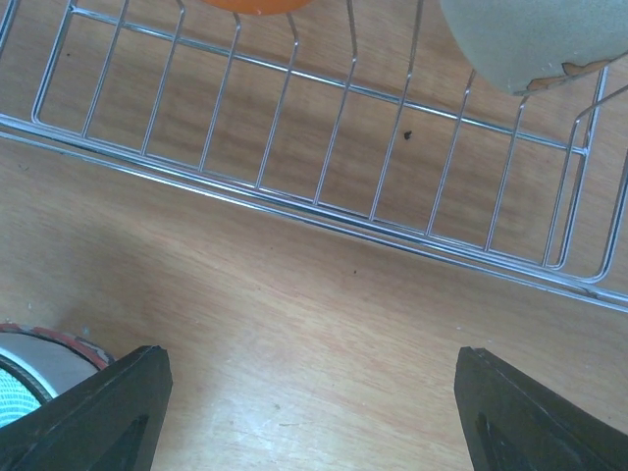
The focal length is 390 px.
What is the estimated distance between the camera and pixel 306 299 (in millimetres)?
215

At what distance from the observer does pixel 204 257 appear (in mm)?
215

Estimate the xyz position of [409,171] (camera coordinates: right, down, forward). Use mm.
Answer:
(57, -35, 221)

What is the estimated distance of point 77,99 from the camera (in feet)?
0.72

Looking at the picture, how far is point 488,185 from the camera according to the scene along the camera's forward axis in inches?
8.75

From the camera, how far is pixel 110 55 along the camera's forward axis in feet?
0.72

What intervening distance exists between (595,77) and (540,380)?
0.18 m

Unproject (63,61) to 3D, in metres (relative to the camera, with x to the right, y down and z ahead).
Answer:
(-0.143, -0.099, 0.220)

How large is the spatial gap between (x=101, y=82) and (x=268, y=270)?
0.472 ft

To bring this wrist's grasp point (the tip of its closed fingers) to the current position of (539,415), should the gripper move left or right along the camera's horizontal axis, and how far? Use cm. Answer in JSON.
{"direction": "right", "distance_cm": 3.6}

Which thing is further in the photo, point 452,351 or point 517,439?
point 452,351

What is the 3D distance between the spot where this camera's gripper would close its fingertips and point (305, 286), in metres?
0.12

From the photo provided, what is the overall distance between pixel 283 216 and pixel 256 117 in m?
0.06

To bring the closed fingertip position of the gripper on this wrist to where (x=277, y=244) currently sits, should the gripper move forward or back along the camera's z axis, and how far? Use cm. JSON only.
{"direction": "forward", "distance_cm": 12.2}

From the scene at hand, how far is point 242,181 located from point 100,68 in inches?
4.17

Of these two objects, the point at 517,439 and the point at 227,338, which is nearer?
the point at 517,439

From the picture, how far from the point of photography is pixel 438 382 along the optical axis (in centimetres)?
21.5

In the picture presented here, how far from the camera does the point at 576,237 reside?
0.728 ft

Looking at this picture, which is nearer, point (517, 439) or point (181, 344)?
point (517, 439)

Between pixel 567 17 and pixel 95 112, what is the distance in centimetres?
22.7

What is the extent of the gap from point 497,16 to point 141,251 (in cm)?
19.8

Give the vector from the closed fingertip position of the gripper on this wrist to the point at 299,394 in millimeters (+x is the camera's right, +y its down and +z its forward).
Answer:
(-7, 56, 117)

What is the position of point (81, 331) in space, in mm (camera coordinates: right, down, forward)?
(-126, 54, 211)

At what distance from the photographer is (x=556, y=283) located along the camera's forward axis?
0.22 metres

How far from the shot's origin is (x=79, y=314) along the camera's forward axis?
211 millimetres
